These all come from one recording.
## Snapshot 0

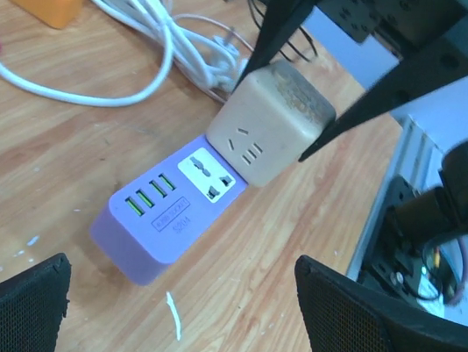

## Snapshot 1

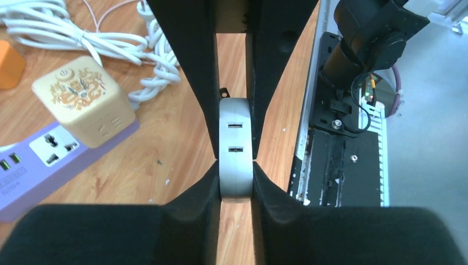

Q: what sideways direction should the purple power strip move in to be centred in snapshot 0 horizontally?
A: Right
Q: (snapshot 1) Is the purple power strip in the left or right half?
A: Left
